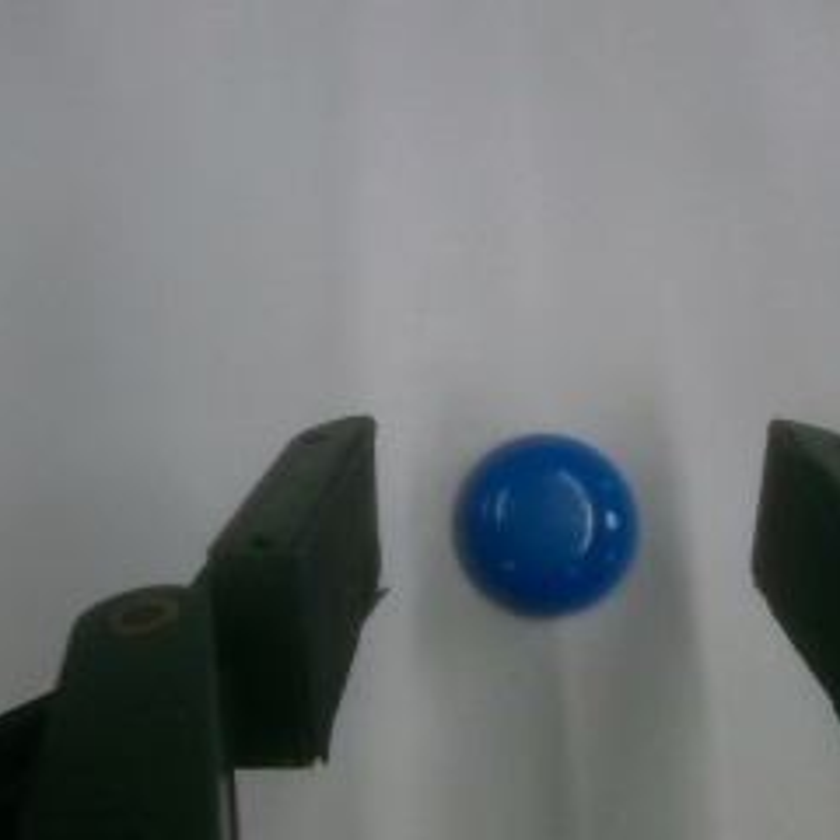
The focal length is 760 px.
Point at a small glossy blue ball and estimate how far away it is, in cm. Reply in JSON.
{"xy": [547, 523], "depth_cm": 12.2}
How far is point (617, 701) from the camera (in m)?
0.122
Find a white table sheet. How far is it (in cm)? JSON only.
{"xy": [460, 211], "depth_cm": 13.5}
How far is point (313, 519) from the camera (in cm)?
7.1
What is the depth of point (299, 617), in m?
0.066
